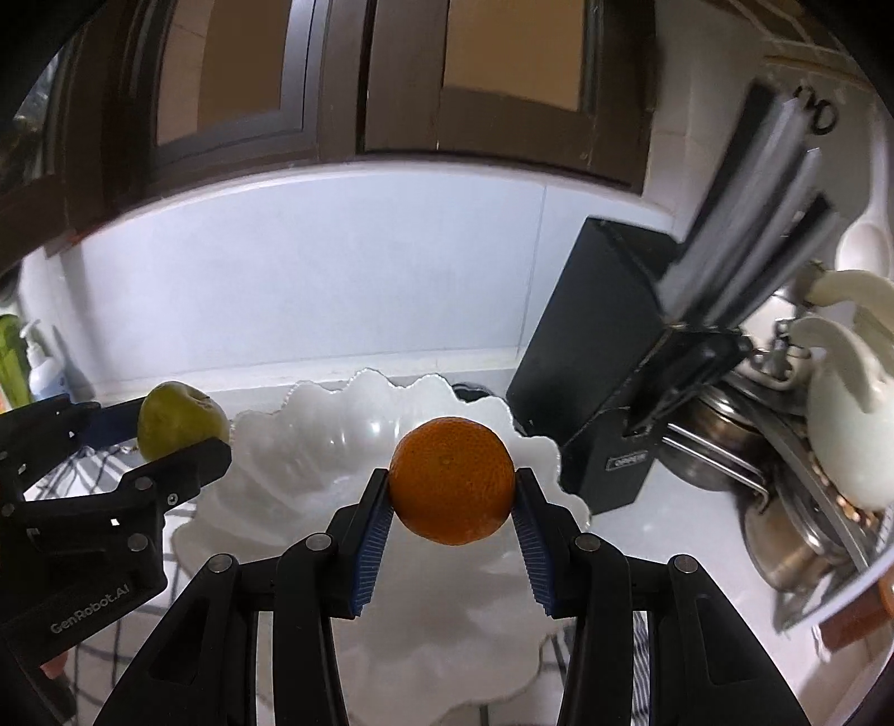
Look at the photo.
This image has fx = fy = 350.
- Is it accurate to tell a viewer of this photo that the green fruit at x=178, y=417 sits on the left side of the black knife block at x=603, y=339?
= yes
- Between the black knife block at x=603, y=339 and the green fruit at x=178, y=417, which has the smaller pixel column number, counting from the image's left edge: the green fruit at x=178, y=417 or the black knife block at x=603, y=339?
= the green fruit
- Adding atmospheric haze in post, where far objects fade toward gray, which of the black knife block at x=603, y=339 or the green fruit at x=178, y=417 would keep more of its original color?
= the green fruit
